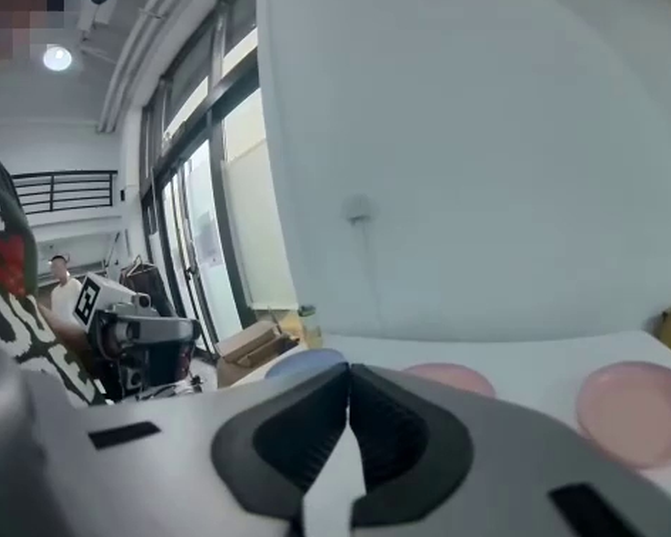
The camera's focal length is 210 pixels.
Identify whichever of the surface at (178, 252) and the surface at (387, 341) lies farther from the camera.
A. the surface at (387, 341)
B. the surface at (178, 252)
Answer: B.
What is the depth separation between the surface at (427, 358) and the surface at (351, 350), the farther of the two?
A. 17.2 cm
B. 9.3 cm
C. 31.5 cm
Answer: A.
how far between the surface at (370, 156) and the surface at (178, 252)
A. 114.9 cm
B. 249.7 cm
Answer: B.
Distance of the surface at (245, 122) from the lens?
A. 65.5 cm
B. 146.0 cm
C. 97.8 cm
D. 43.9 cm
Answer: B.
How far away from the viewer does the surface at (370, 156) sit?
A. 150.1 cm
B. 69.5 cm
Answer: B.
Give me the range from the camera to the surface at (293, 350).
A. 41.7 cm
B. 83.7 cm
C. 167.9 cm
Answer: B.
